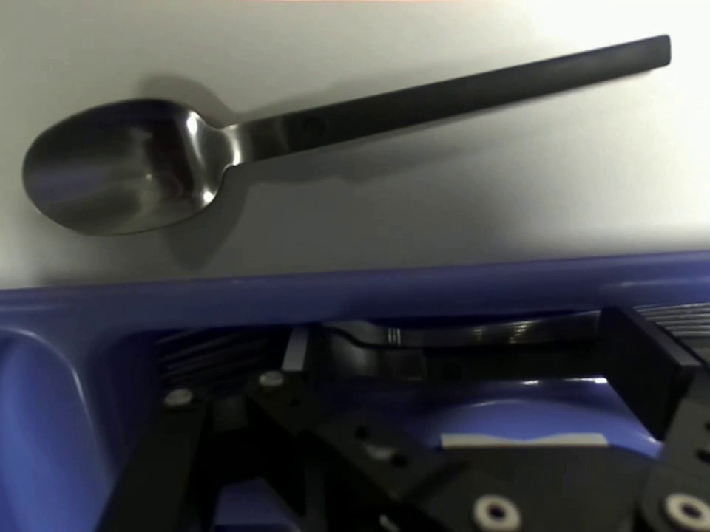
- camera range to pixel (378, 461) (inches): 3.3
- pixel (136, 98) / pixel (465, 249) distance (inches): 4.7
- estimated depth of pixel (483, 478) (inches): 3.0
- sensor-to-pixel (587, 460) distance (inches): 3.4
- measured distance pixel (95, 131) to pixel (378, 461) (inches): 5.1
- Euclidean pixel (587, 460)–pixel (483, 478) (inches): 0.9
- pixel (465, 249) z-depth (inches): 6.8
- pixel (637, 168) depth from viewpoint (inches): 6.3
